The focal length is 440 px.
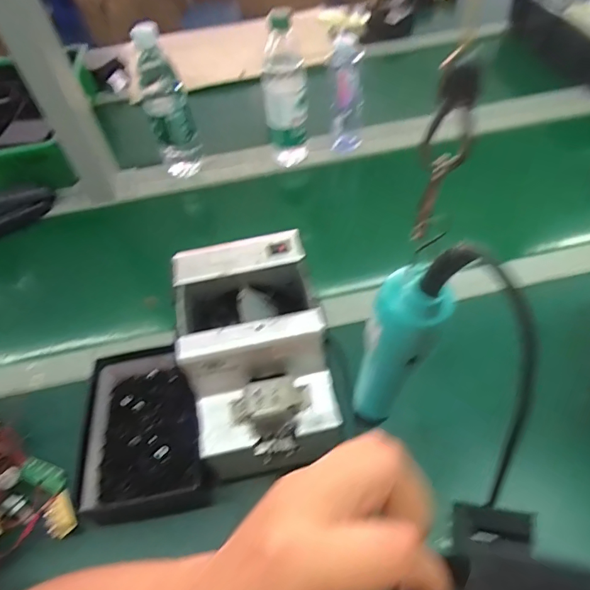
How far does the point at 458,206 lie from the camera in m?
0.857

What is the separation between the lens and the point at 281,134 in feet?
2.319

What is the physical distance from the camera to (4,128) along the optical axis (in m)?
0.791

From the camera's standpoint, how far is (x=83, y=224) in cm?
80.4

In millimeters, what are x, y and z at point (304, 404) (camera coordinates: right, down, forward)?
(8, 96, 384)

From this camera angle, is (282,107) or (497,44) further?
(497,44)

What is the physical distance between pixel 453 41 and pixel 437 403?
102.6 centimetres

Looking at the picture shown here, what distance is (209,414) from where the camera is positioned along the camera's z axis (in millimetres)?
390

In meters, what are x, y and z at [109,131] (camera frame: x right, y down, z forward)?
(-0.424, -0.373, 0.994)

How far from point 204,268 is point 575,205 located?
2.407 feet

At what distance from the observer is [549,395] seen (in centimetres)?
55.4

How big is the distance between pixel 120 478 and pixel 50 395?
0.488ft

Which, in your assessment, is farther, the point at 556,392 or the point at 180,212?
the point at 180,212

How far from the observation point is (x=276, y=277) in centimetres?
42.0

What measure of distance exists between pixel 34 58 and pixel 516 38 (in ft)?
3.463

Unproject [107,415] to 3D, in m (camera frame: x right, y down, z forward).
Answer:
(-0.204, 0.131, 0.472)

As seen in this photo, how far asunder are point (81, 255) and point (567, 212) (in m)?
0.956

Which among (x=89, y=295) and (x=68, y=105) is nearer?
(x=68, y=105)

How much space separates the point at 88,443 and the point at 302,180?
1.872ft

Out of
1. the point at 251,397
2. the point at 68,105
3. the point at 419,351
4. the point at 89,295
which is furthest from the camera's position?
the point at 89,295

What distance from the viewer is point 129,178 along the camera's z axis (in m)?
0.802

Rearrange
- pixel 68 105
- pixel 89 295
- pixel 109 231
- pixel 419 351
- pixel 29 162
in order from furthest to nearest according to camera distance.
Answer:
pixel 89 295
pixel 109 231
pixel 29 162
pixel 68 105
pixel 419 351

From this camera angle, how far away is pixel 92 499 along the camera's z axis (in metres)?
0.407
